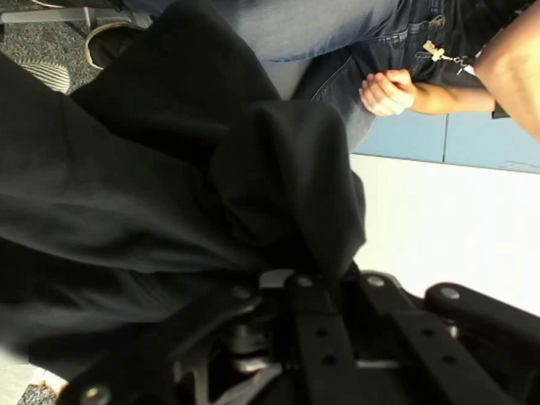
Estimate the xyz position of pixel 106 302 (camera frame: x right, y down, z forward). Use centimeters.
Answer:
(-6.1, 3.7, 16.1)

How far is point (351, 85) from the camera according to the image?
924mm

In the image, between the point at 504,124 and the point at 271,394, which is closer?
the point at 271,394

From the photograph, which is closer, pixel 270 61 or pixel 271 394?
pixel 271 394

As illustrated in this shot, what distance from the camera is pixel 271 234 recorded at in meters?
0.15

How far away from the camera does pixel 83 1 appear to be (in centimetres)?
92.0

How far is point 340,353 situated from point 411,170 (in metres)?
1.88

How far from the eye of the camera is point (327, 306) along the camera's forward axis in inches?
4.37

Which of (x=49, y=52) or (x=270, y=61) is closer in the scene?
(x=270, y=61)

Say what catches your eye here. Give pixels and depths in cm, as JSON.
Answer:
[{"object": "cloth", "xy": [103, 193], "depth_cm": 15.0}]

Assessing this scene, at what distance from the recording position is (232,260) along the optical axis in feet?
0.50

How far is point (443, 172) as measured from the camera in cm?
182.8

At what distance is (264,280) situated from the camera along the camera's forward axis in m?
0.14

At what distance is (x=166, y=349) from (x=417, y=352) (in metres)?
0.05

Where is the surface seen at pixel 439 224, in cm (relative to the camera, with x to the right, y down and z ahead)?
(62.8, 8.4, 173.5)

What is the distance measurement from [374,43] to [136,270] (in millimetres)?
842

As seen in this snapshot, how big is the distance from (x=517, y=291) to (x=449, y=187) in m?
0.44

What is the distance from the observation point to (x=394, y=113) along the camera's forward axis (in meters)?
0.92
